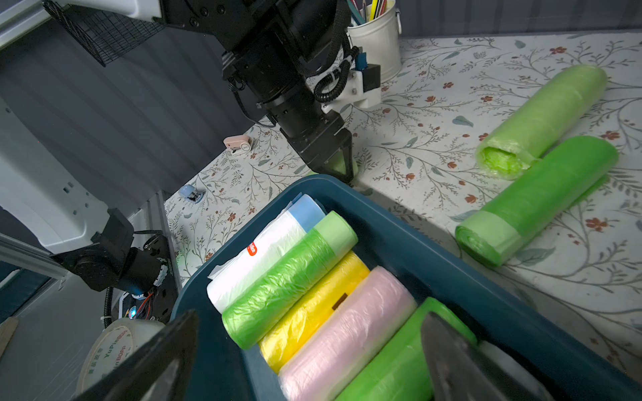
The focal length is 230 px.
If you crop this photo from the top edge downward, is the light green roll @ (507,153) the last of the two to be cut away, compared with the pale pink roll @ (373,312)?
no

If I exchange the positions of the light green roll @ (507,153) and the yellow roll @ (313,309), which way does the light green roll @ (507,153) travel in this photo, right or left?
left

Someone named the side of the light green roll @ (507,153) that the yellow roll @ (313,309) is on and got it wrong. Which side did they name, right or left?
right

